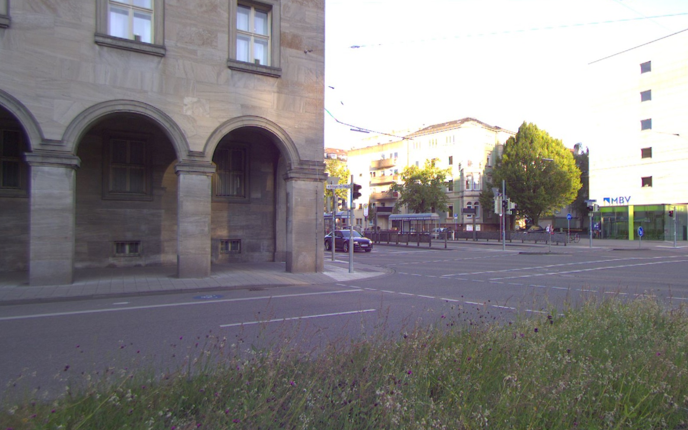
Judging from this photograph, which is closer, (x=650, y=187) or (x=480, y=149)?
(x=650, y=187)

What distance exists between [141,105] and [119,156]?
3954mm

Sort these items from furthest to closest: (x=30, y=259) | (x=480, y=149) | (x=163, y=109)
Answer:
(x=480, y=149), (x=163, y=109), (x=30, y=259)

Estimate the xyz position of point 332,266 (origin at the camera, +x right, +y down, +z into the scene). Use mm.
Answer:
(-412, 1888, 16280)

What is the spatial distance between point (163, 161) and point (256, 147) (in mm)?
3589

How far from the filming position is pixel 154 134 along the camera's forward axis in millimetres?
16143

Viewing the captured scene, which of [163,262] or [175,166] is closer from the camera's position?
[175,166]

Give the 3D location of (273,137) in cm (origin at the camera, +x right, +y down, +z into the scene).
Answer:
(-247, -261, 1507)

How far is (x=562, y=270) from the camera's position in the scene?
48.5ft

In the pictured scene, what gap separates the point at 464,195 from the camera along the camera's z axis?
61.9 metres

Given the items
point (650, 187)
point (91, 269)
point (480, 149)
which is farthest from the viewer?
point (480, 149)

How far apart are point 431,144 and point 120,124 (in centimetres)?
5677

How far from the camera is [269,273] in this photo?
14.0 m

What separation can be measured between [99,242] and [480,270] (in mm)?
13616

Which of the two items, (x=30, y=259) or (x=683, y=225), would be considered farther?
(x=683, y=225)

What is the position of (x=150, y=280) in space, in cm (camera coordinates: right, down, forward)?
(-540, 176, 1221)

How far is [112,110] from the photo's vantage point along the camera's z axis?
12.8 m

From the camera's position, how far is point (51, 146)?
11.8 m

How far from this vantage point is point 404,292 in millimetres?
10595

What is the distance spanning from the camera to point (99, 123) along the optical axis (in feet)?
50.2

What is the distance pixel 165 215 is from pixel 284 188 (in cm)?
473

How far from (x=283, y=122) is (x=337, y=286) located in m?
6.08

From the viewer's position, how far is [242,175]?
1776 cm
